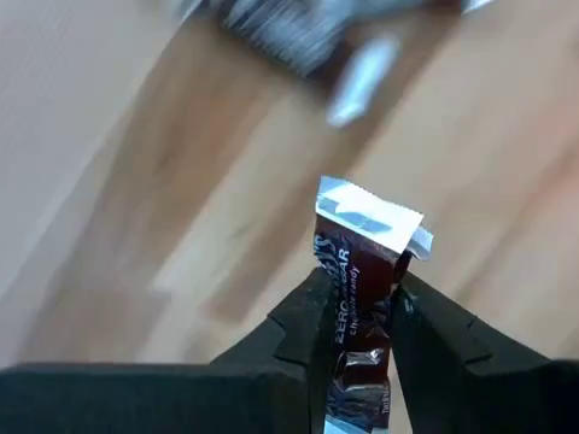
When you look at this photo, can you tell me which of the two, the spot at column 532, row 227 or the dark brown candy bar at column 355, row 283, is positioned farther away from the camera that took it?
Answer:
the spot at column 532, row 227
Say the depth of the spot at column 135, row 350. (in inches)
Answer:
7 in
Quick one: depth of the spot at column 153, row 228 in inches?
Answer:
7 in
